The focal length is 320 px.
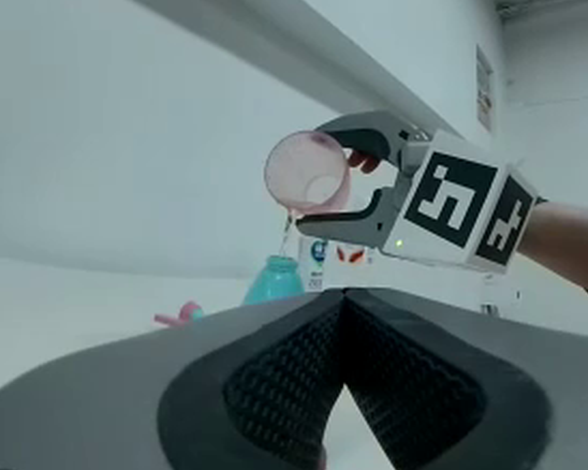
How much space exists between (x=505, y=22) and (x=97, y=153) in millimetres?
3306

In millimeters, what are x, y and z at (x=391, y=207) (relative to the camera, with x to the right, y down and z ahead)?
(78, -20, 255)

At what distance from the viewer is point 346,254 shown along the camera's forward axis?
1.962 feet

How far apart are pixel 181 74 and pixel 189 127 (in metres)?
0.129

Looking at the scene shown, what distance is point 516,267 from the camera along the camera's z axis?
217.5 cm

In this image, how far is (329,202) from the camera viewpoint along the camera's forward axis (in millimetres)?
291

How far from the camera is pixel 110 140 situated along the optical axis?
0.622 meters

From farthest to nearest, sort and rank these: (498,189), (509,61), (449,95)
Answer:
1. (509,61)
2. (449,95)
3. (498,189)

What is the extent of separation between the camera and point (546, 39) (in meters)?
1.926

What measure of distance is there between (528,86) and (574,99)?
0.399 metres

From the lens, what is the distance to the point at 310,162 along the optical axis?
0.306 m

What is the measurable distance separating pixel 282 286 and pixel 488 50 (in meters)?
2.503

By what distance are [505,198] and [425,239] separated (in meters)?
0.055

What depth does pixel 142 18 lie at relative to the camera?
23.29 inches

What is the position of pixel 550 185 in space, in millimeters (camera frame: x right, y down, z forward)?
(1955, -265, 2042)

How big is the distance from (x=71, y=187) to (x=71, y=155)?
63 millimetres

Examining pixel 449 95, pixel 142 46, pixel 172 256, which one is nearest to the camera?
pixel 142 46

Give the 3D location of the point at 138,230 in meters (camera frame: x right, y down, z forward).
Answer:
(-0.337, 0.002, 0.700)

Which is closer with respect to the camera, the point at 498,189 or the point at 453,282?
the point at 498,189

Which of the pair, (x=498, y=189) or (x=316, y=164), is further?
(x=316, y=164)

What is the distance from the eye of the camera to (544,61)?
1.971 m

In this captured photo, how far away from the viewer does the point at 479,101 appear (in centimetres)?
173.5

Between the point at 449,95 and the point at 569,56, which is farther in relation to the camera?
the point at 569,56
